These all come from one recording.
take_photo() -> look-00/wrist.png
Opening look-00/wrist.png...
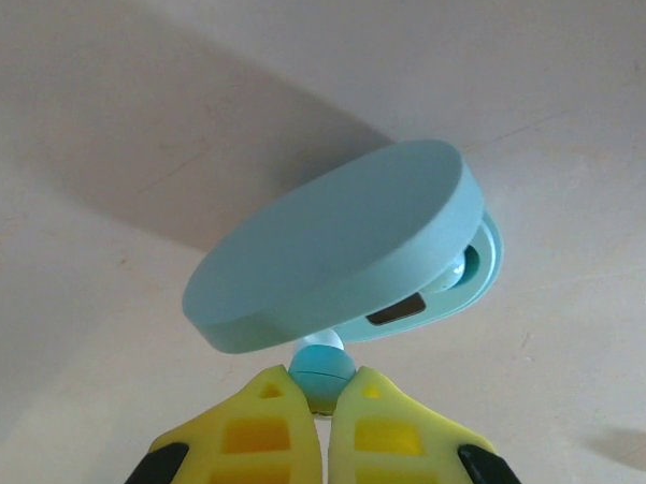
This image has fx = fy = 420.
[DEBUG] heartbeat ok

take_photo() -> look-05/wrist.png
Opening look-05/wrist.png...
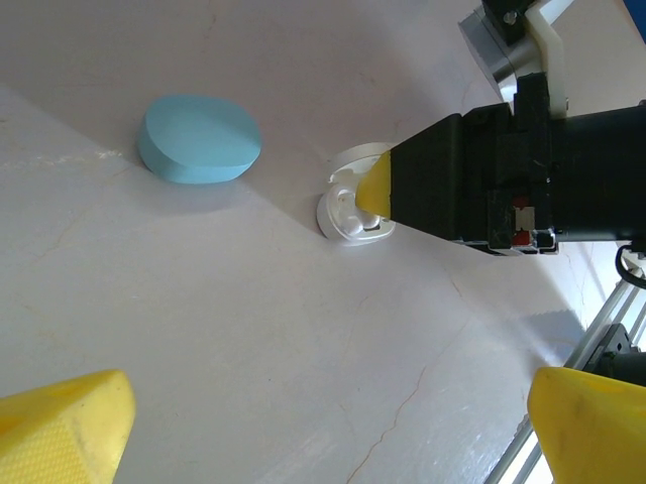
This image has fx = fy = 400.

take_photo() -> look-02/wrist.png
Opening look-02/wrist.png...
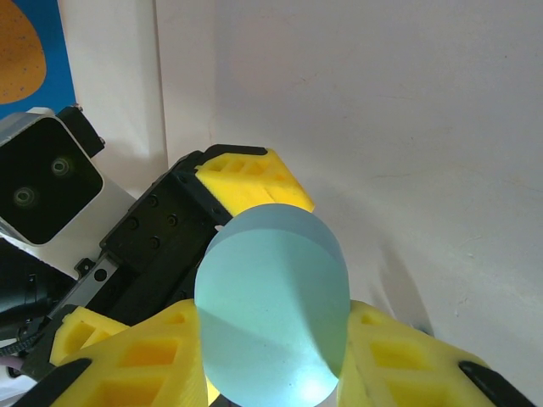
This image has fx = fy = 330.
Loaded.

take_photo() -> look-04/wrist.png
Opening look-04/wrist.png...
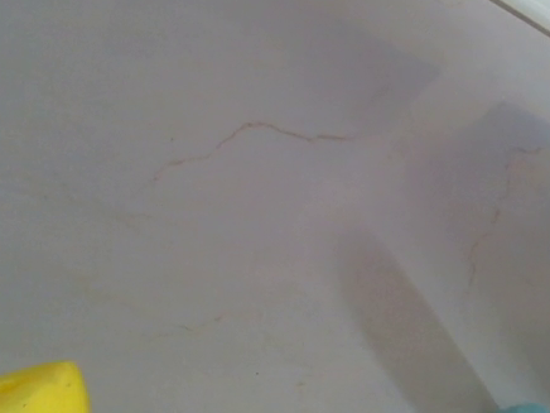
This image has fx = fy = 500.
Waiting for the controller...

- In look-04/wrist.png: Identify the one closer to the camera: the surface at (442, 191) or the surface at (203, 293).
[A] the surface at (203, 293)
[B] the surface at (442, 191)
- A
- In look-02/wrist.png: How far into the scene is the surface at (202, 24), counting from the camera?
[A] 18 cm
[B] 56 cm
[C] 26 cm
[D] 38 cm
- D
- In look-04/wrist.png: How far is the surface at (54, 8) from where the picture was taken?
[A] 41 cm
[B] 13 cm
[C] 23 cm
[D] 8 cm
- C
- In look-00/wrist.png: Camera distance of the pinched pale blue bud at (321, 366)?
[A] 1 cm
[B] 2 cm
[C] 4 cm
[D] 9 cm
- D
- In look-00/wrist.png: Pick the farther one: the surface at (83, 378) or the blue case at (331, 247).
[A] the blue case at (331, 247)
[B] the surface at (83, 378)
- B
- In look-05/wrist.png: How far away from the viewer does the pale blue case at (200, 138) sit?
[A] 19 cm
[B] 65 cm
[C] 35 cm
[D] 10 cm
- A
